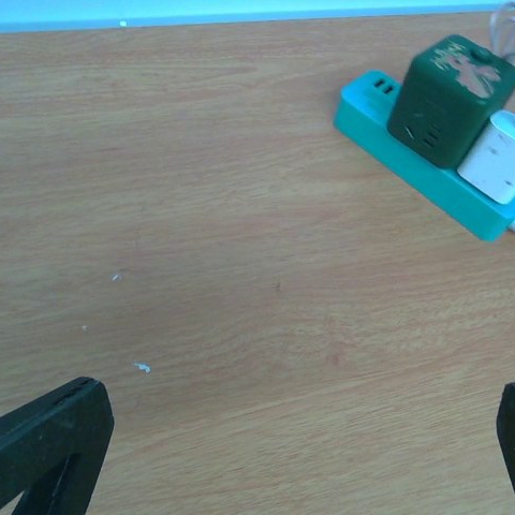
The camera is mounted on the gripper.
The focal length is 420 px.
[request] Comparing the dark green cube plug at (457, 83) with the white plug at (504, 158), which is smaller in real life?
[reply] The white plug.
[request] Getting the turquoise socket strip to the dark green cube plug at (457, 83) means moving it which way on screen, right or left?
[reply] Right.
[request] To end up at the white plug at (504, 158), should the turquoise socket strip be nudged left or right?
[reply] Right.
